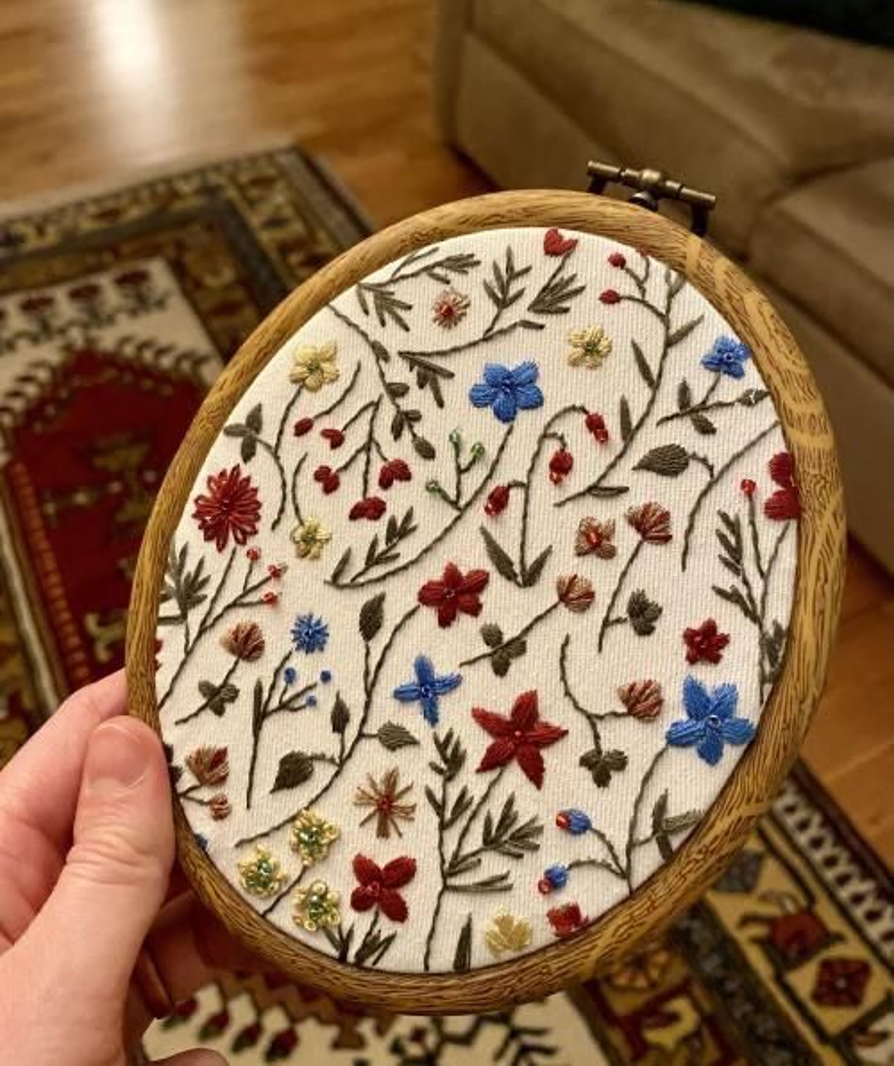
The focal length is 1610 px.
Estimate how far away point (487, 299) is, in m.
0.38
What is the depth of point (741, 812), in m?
0.35
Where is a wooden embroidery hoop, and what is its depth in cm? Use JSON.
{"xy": [785, 691], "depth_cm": 34.9}
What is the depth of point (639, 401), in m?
0.37
